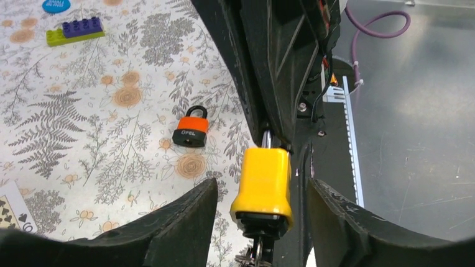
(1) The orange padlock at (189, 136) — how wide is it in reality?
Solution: About 4.2 centimeters across.
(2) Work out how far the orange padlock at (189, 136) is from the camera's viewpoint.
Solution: Maybe 37.5 centimeters.
